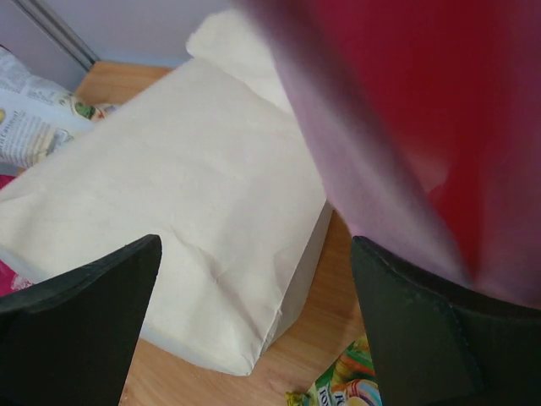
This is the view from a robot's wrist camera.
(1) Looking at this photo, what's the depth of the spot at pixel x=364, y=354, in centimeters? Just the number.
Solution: 27.0
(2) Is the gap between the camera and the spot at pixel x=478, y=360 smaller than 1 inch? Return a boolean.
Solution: false
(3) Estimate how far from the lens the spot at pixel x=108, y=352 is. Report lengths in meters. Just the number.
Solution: 0.102
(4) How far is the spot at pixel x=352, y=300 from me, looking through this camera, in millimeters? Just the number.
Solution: 312
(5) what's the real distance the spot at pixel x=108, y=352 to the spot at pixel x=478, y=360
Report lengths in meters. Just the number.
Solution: 0.100
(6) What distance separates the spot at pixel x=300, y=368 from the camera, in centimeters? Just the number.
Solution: 30.1
